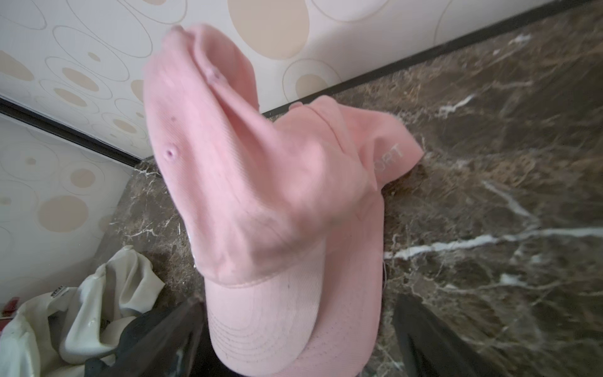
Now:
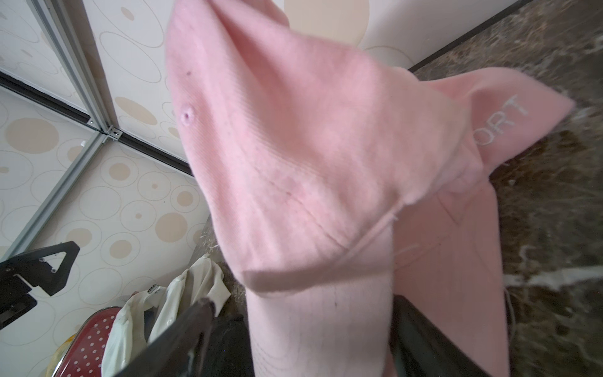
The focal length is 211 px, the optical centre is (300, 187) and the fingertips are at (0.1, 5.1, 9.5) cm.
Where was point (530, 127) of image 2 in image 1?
[403, 165]
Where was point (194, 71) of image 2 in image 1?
[179, 118]
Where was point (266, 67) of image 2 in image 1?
[250, 137]
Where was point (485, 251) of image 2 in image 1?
[375, 239]
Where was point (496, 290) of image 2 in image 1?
[379, 262]
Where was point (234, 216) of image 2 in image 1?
[210, 231]
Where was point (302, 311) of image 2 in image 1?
[264, 294]
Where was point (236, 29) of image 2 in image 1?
[229, 108]
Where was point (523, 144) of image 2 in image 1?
[398, 174]
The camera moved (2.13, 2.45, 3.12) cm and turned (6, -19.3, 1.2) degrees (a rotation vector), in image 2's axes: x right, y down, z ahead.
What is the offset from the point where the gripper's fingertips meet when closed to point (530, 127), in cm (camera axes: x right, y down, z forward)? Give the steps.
In image 1: (403, 165)
Lens distortion: small
Corrected for the turn = (403, 165) rotated by (-6, 19.3, -1.2) degrees = (512, 181)
Shift in y = 181 − 127 = 54 px
Pixels from centre = 181 − 187 = -6 px
Depth = (focal length × move down − pixels from centre × move ahead) / shift = (211 × 2.45 − (-6) × 3.12) / 54 = (516.95 − (-18.72)) / 54 = 535.67 / 54 = 9.9 cm
Right of the camera ≈ 10.9 cm
Down from the camera ≈ -2.6 cm
Offset = (right, down, depth) − fingertips = (10.9, -2.6, 9.9) − (0.1, 5.1, 9.5) = (10.8, -7.7, 0.4) cm
Is that point where the fingertips would close? no
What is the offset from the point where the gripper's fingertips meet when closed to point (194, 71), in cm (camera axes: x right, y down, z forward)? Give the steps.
In image 1: (179, 118)
Lens distortion: small
Corrected for the turn = (179, 118) rotated by (-6, 19.3, -1.2) degrees = (262, 150)
Shift in y = 150 − 71 = 79 px
Pixels from centre = 150 − 187 = -37 px
Depth = (focal length × move down − pixels from centre × move ahead) / shift = (211 × 2.45 − (-37) × 3.12) / 79 = (516.95 − (-115.44)) / 79 = 632.39 / 79 = 8.0 cm
Right of the camera ≈ -4.0 cm
Down from the camera ≈ -4.1 cm
Offset = (right, down, depth) − fingertips = (-4.0, -4.1, 8.0) − (0.1, 5.1, 9.5) = (-4.1, -9.2, -1.5) cm
Is that point where the fingertips would close? no
